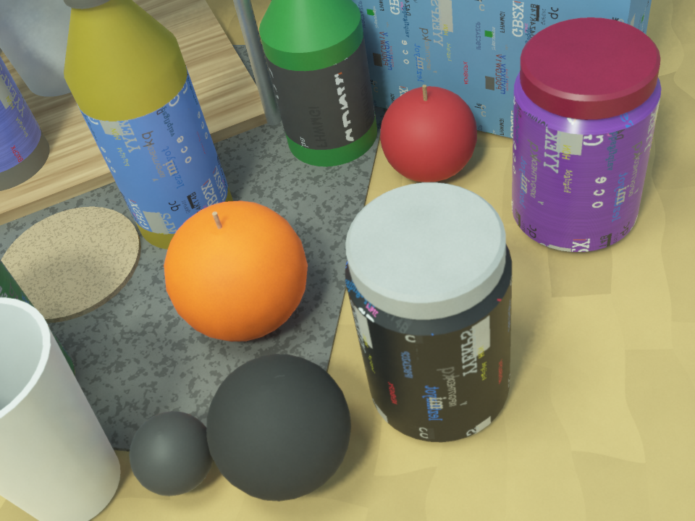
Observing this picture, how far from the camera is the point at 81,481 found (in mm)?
374

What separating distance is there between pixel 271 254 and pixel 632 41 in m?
0.208

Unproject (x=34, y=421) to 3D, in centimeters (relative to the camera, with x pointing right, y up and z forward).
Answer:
(-12.5, -6.4, 32.6)

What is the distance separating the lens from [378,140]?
547 millimetres

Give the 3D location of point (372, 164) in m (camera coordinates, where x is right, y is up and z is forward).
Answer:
(0.016, 0.063, 0.533)

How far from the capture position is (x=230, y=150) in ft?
1.841

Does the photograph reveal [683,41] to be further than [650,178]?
Yes

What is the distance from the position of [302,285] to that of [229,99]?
8.13 inches

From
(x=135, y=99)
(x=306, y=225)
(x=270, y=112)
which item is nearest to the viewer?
(x=135, y=99)

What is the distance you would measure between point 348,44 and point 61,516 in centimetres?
29.6

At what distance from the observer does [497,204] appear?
0.499 metres

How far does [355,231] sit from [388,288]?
34 millimetres

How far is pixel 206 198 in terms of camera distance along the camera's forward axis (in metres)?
0.489

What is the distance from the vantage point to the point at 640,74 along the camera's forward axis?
15.17 inches

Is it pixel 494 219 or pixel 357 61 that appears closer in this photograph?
pixel 494 219

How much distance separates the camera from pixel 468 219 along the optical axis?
1.105ft

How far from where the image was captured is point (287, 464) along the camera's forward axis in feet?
1.140

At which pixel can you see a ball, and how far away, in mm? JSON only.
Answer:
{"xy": [278, 427], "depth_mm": 346}
